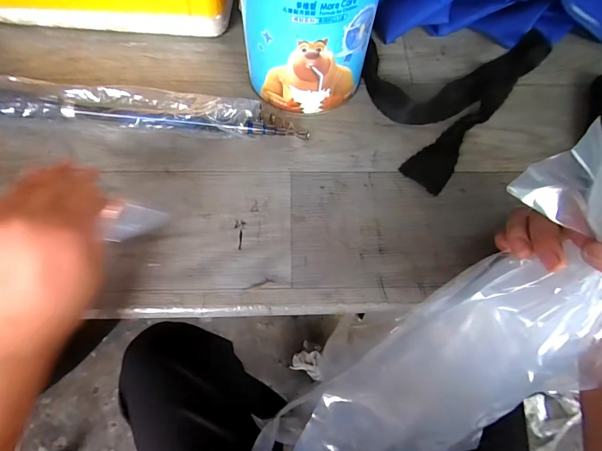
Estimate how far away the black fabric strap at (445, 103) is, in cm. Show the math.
Endpoints: (366, 51), (551, 50)
Real size ≈ 20.7 cm
Size in the image = sqrt((551 - 366)^2 + (51 - 50)^2) = 185 px
Focal length ≈ 350 px
Depth = focal length * real size / size in the image = 350 * 20.7 / 185 = 39.2 cm
